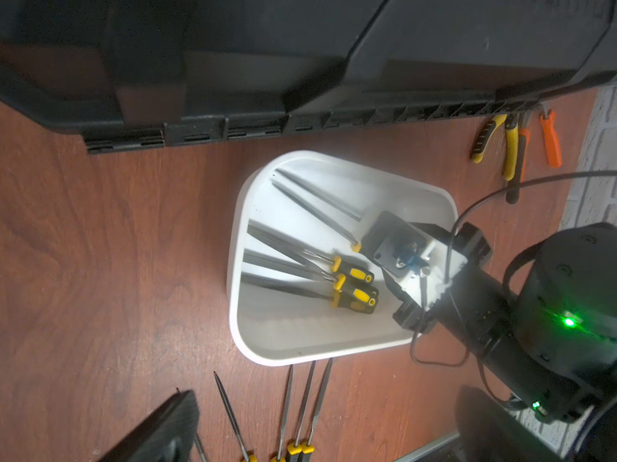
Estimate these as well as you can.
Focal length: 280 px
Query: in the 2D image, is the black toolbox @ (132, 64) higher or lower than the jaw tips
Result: In the 2D image, the black toolbox @ (132, 64) appears higher than the jaw tips.
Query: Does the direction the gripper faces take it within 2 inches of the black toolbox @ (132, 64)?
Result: No
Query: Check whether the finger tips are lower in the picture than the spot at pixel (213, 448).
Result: No.
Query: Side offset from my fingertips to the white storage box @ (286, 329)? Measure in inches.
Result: 1.6 inches to the left, more or less.
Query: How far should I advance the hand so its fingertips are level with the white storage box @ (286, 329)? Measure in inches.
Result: Something like 5.6 inches.
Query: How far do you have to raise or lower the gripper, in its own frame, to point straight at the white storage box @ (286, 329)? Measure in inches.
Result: It's 4.2 inches down in the gripper's frame.
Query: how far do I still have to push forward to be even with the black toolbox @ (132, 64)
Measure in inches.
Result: Approximately 0.7 inches.
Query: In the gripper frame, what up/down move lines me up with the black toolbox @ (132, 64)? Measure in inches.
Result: Go 3.7 inches up.
